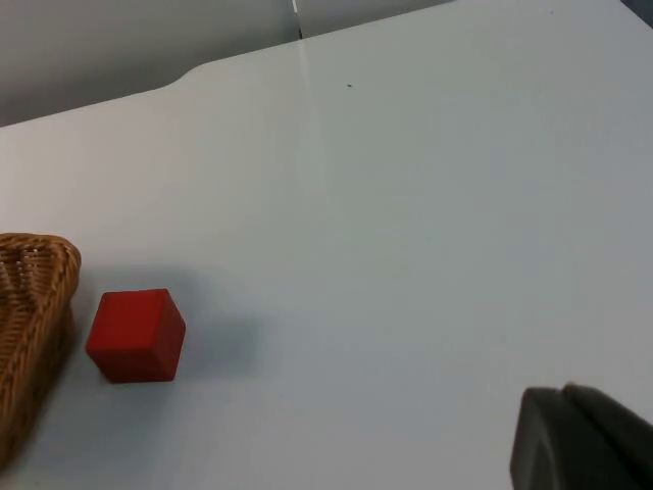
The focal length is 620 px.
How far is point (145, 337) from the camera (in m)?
0.431
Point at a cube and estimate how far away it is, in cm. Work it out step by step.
Position in the image: (135, 335)
Endpoints: (87, 338), (185, 334)
Span in the image = √((185 - 87)² + (338 - 334)²) = 98 px
Physical span ≈ 7.2 cm
Distance from the camera = focal length × physical span / span in the image = 620 × 7.2 / 98 = 45.6 cm
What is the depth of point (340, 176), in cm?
58.3
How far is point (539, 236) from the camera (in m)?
0.500
